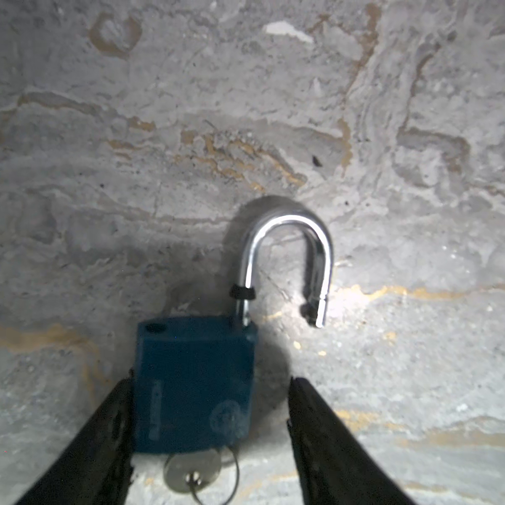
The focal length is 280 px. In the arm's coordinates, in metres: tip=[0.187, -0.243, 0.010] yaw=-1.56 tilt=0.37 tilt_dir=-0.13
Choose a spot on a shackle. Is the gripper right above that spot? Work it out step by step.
Shackle: at (287, 214)
Spot straight below the gripper: (212, 399)
Error right in the image ≈ 0.025 m
Error up in the image ≈ 0.058 m
Image right, in the arm's axes = (cos(yaw), sin(yaw)) = (cos(-1.56), sin(-1.56)) = (0.011, -1.000)
Image up, in the arm's axes = (-sin(yaw), cos(yaw)) = (1.000, 0.011)
Move = error right × image right + error up × image up = 0.025 × (0.011, -1.000) + 0.058 × (1.000, 0.011) = (0.058, -0.024) m
Target = tip + move = (0.187, -0.243) + (0.058, -0.024) = (0.245, -0.267) m
Distance to move = √(0.058² + (-0.024)²) = 0.063 m
Lined up (within 0.02 m)? 0.063 ≥ 0.02, so no
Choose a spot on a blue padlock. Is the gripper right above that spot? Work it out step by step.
Blue padlock: at (195, 354)
Spot straight below the gripper: (212, 399)
Error right in the image ≈ -0.005 m
Error up in the image ≈ 0.020 m
Image right, in the arm's axes = (cos(yaw), sin(yaw)) = (cos(-1.56), sin(-1.56)) = (0.011, -1.000)
Image up, in the arm's axes = (-sin(yaw), cos(yaw)) = (1.000, 0.011)
Move = error right × image right + error up × image up = -0.005 × (0.011, -1.000) + 0.020 × (1.000, 0.011) = (0.020, 0.005) m
Target = tip + move = (0.187, -0.243) + (0.020, 0.005) = (0.207, -0.238) m
Distance to move = √(0.020² + 0.005²) = 0.021 m
Lined up (within 0.02 m)? 0.021 ≥ 0.02, so no
